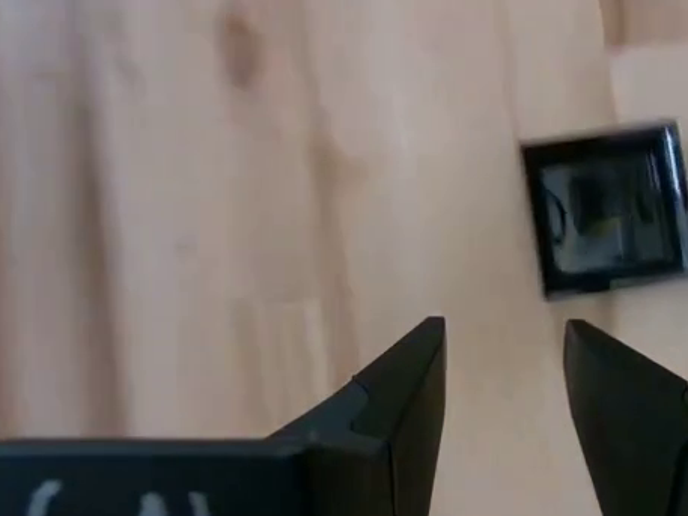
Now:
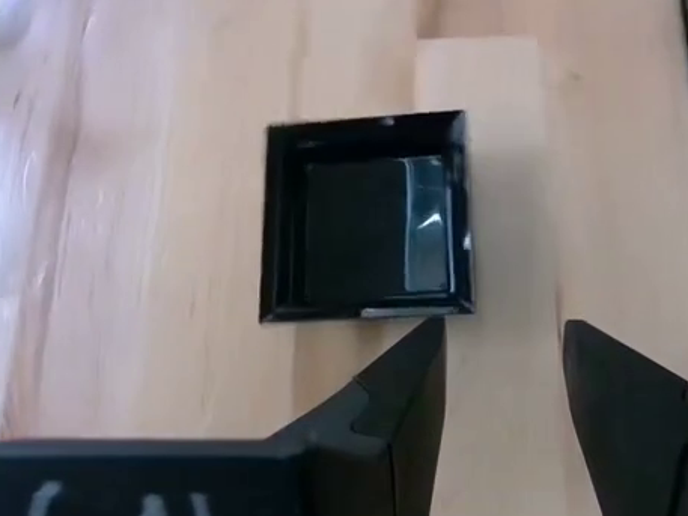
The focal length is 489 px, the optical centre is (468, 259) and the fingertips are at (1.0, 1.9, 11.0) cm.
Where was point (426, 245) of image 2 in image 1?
[645, 224]
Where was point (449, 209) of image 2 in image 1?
[660, 195]
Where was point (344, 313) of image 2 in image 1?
[598, 284]
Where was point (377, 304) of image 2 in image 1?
[620, 275]
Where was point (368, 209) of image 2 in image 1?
[596, 201]
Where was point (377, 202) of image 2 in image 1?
[602, 194]
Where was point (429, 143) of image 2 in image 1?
[639, 146]
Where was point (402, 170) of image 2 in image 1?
[618, 167]
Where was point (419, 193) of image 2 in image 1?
[633, 183]
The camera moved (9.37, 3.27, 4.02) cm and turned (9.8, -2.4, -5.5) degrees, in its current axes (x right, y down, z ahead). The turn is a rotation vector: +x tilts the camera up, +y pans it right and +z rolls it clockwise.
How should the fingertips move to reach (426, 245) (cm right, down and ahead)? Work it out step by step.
In image 1: (645, 224)
Lens distortion: small
With the camera's turn undone = (645, 224) rotated by (-9.8, 2.4, 5.5) degrees = (668, 326)
Shift in x = 668 - 426 = 242 px
Pixels from centre = 668 - 468 = 200 px
Depth = (focal length * move right - pixels from centre * move ahead) / shift = (489 * 9.37 - 200 * 4.02) / 242 = (4581.93 - 804) / 242 = 3777.93 / 242 = 15.6 cm
Right of the camera = (x - centre x) * depth / focal length = (426 - 468) * 15.6 / 489 = -1.3 cm
Down from the camera = (y - centre y) * depth / focal length = (245 - 259) * 15.6 / 489 = -0.4 cm
From the fingertips = (right, down, depth) - fingertips = (-1.3, -0.4, 15.6) - (1.0, 1.9, 11.0) = (-2.3, -2.3, 4.6) cm
Between the fingers? no
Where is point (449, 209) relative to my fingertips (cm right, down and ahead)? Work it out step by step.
In image 1: (660, 195)
Lens distortion: small
With the camera's turn undone = (660, 195) rotated by (-9.8, 2.4, 5.5) degrees = (684, 298)
Shift in x = 684 - 449 = 235 px
Pixels from centre = 684 - 468 = 216 px
Depth = (focal length * move right - pixels from centre * move ahead) / shift = (489 * 9.37 - 216 * 4.02) / 235 = (4581.93 - 868.32) / 235 = 3713.61 / 235 = 15.8 cm
Right of the camera = (x - centre x) * depth / focal length = (449 - 468) * 15.8 / 489 = -0.6 cm
Down from the camera = (y - centre y) * depth / focal length = (209 - 259) * 15.8 / 489 = -1.6 cm
From the fingertips = (right, down, depth) - fingertips = (-0.6, -1.6, 15.8) - (1.0, 1.9, 11.0) = (-1.6, -3.5, 4.8) cm
Between the fingers? no
